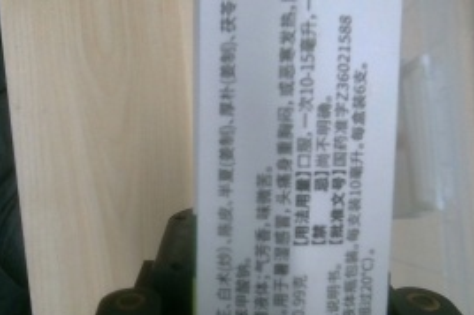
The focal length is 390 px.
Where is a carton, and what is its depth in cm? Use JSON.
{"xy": [298, 133], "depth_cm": 6.1}
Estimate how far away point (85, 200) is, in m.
0.245
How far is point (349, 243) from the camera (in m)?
0.064
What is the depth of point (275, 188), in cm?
6.2
